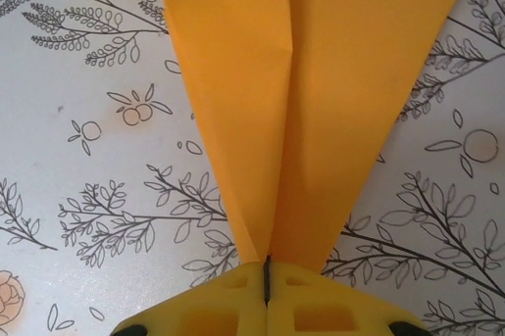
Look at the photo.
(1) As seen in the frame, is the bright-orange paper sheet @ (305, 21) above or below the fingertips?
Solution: Above
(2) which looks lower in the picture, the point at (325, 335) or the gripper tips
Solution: The point at (325, 335)
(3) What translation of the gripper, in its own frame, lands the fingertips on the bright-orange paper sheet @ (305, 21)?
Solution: Right 1.1 cm, up 5.6 cm, forward 3.6 cm
